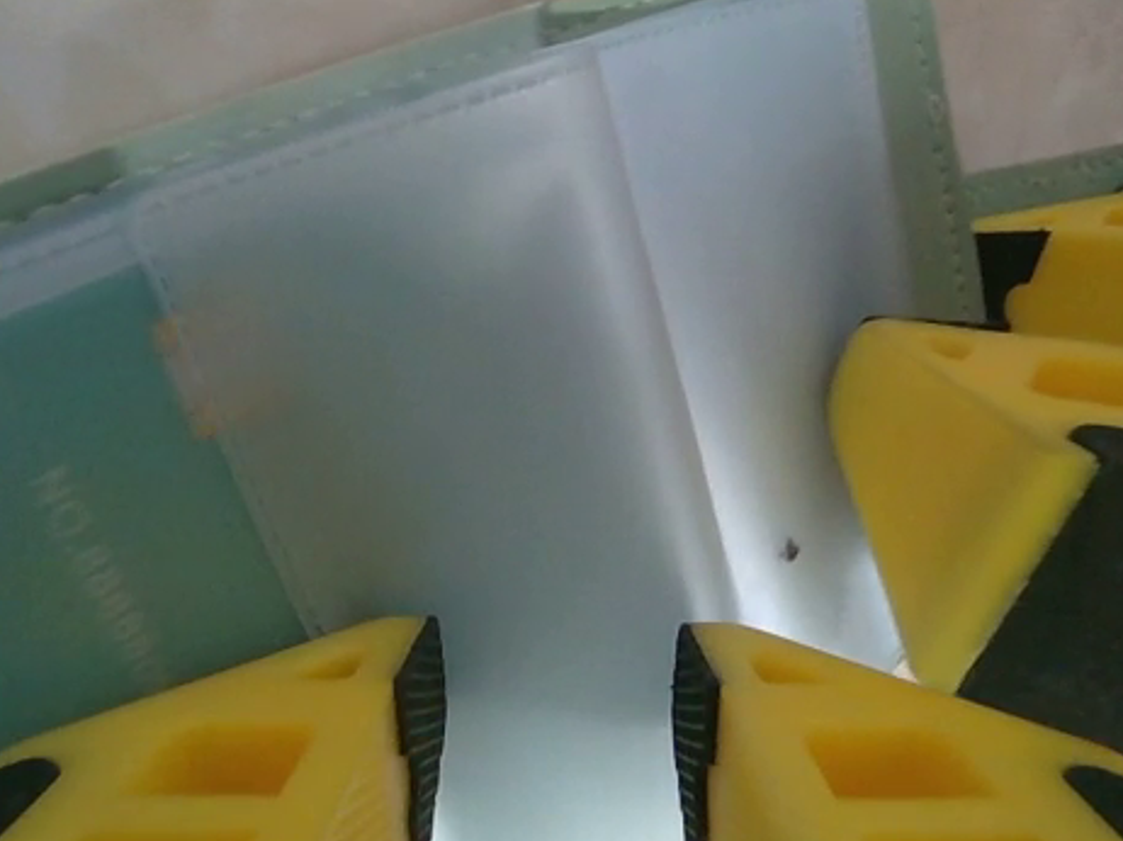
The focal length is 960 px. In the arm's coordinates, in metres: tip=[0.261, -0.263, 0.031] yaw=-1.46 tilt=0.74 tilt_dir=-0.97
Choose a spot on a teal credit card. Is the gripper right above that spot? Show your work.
Teal credit card: at (8, 528)
Where the gripper would land: (510, 636)
Gap right in the picture ≈ -0.044 m
Gap up in the picture ≈ 0.019 m
Picture right, in the arm's axes = (cos(yaw), sin(yaw)) = (cos(-1.46), sin(-1.46)) = (0.111, -0.994)
Picture up, in the arm's axes = (-sin(yaw), cos(yaw)) = (0.994, 0.111)
Move = gap right × picture right + gap up × picture up = -0.044 × (0.111, -0.994) + 0.019 × (0.994, 0.111) = (0.014, 0.046) m
Target = tip + move = (0.261, -0.263) + (0.014, 0.046) = (0.275, -0.217) m
Length of the move = √(0.014² + 0.046²) = 0.048 m
Lined up (within 0.02 m)? 0.048 ≥ 0.02, so no
